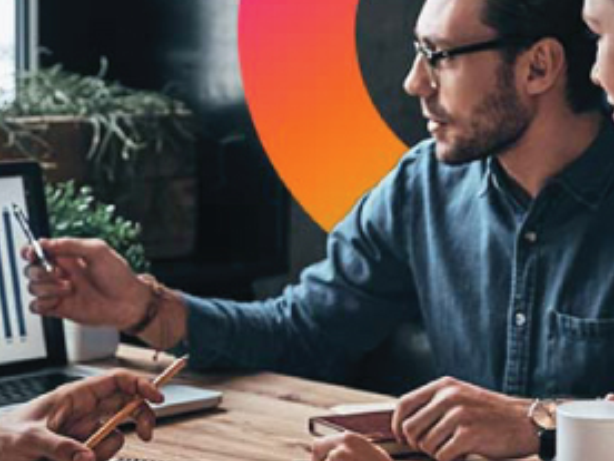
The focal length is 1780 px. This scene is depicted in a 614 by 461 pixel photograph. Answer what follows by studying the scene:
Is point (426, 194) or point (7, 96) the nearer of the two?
point (426, 194)

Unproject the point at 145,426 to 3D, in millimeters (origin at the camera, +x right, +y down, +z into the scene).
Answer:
(-202, 245, 2244)

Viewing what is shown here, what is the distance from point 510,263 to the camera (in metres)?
2.74

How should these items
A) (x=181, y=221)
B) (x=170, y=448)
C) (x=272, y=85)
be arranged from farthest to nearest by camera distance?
(x=181, y=221) > (x=272, y=85) > (x=170, y=448)

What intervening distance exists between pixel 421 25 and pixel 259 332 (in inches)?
21.6

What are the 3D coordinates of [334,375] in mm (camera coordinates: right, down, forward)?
(47, 244, 3008)

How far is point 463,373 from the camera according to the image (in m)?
2.83

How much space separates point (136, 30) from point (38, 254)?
143cm

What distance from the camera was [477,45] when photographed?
8.97 feet

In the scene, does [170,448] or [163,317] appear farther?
[163,317]

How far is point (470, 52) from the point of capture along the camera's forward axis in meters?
2.74

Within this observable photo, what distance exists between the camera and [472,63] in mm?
2737

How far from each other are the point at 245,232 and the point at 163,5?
544 millimetres

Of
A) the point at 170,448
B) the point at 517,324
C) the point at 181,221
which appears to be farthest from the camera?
the point at 181,221

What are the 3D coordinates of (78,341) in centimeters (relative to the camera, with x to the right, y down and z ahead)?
(-35, 17, 279)

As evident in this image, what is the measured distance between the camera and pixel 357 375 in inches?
134

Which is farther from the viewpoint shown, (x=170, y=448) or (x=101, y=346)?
(x=101, y=346)

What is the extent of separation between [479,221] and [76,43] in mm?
1484

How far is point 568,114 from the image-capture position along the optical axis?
2719 millimetres

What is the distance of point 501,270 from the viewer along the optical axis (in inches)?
108

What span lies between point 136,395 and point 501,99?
2.62 ft

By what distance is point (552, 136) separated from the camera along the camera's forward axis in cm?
272

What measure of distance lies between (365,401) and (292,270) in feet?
4.55
